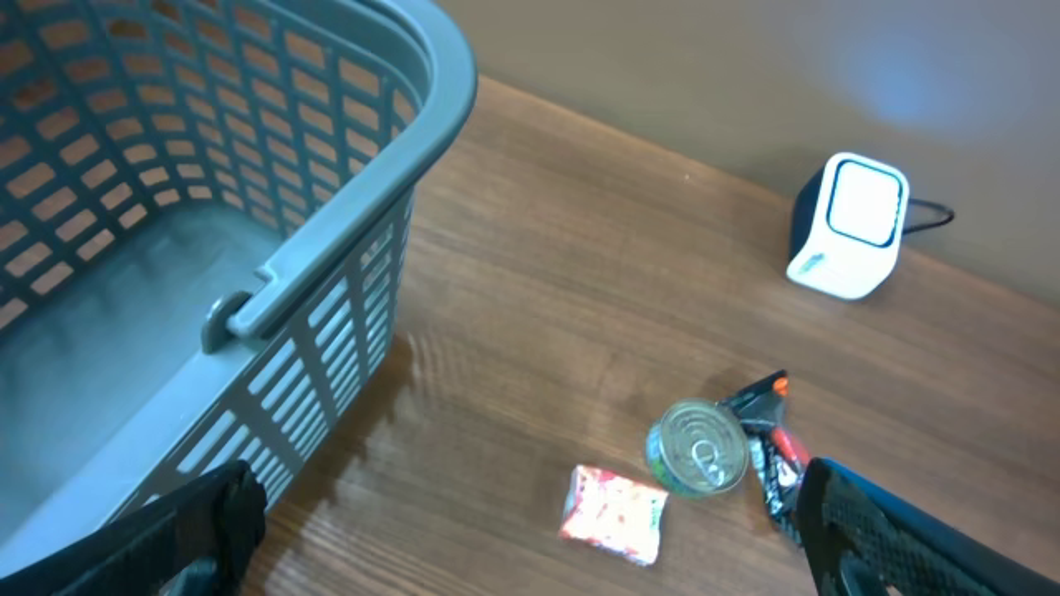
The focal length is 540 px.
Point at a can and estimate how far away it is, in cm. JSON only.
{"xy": [698, 439], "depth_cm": 42.8}
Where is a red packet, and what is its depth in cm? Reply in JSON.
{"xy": [613, 512], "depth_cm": 38.7}
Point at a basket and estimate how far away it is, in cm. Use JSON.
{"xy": [226, 129], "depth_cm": 37.2}
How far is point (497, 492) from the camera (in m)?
0.415
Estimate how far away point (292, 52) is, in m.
0.286
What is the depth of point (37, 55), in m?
0.315
